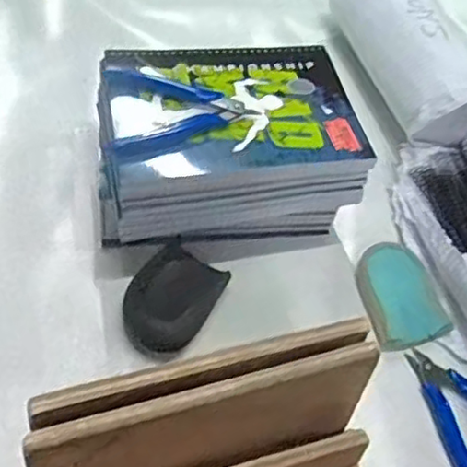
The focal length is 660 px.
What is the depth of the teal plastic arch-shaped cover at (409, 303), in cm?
56.0
